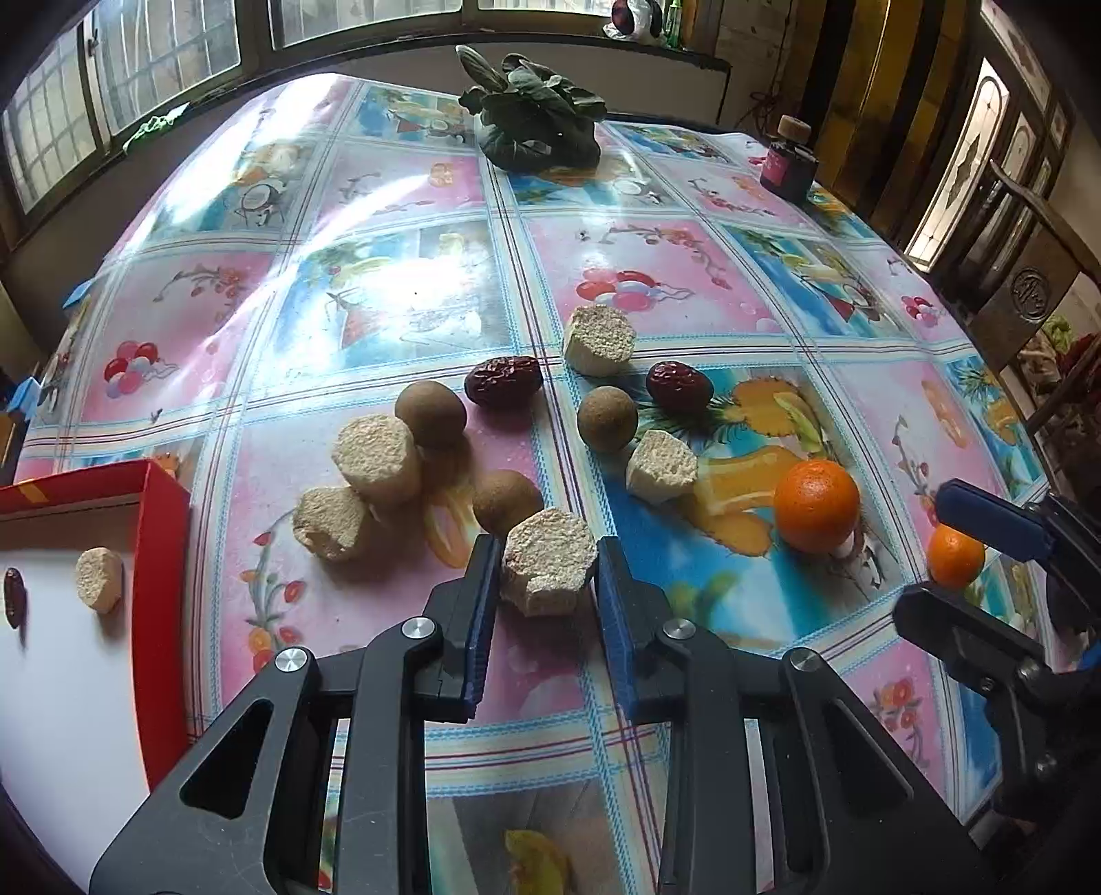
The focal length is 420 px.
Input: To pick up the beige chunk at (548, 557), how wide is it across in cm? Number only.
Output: 2.4
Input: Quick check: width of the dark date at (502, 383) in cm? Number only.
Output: 2.1
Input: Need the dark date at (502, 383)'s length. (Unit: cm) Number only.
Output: 2.9
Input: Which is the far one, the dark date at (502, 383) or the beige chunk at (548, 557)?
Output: dark date
